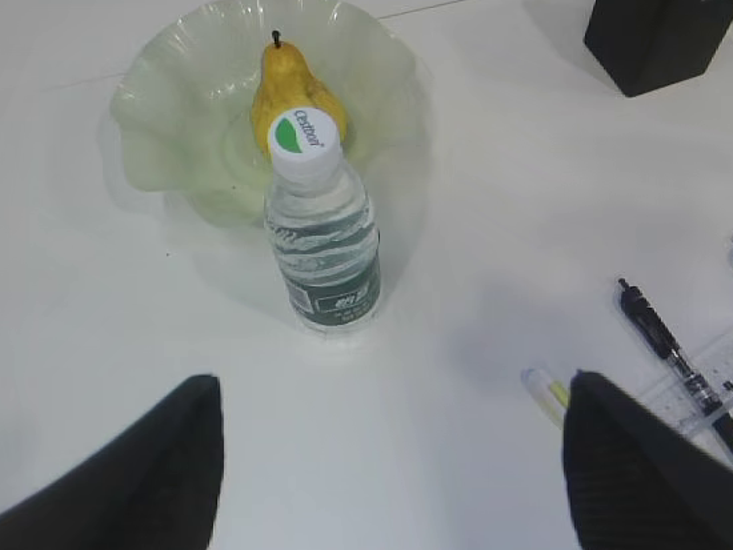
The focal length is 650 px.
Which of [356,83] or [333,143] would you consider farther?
[356,83]

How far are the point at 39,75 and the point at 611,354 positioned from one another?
502 mm

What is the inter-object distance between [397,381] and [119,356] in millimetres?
181

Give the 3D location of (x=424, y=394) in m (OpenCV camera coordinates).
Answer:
(0.036, 0.074, 0.409)

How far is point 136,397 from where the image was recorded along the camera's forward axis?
1.373ft

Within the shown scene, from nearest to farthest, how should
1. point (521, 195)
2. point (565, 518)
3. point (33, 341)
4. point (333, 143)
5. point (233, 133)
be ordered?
point (333, 143), point (565, 518), point (33, 341), point (521, 195), point (233, 133)

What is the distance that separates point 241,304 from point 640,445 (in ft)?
1.23

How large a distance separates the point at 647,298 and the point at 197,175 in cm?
32.9

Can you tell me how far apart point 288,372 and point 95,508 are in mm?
345

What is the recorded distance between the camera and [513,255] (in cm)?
45.4

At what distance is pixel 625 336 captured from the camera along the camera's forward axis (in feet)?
1.38

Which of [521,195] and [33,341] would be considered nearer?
[33,341]

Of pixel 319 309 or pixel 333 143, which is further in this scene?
pixel 319 309

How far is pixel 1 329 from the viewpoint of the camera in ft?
1.46

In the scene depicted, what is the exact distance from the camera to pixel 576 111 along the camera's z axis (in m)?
0.51

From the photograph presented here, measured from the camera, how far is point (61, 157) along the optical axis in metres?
0.51

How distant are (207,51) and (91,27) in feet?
0.49

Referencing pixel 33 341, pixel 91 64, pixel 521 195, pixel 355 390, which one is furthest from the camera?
pixel 91 64

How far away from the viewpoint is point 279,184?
1.008ft

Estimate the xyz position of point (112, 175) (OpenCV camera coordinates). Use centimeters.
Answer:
(-19.3, -7.6, 50.3)

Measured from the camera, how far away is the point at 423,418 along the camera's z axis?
0.40 meters

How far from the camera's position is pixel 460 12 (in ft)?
1.88

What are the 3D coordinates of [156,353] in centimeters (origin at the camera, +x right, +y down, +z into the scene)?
(-13.6, 5.1, 43.2)
